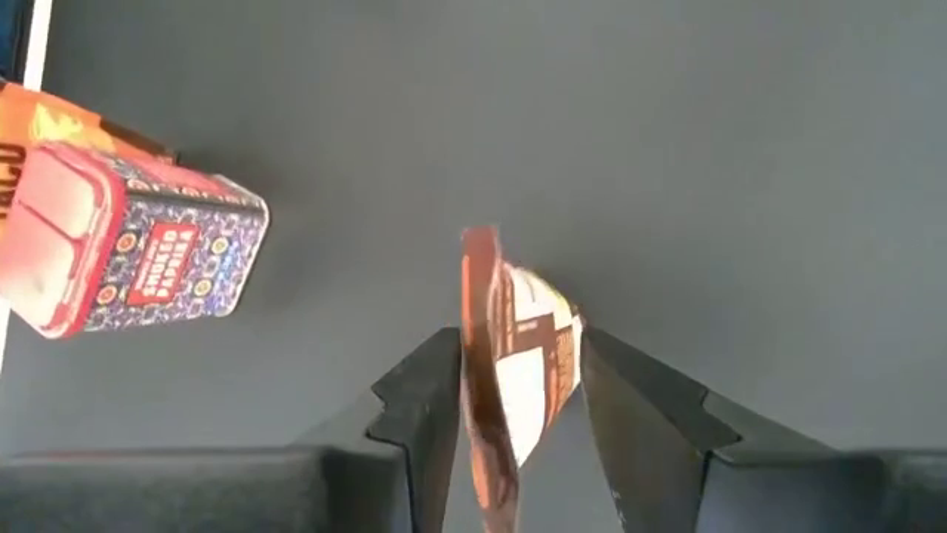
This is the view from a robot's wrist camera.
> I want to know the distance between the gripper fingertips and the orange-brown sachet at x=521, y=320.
about 20 mm
